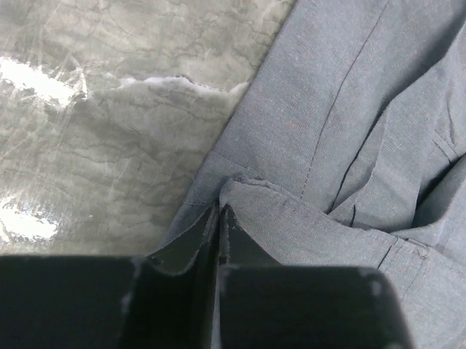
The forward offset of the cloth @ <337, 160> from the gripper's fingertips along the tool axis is 0.04 m.
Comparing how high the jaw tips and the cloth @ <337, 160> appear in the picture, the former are lower.
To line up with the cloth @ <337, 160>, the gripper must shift right.
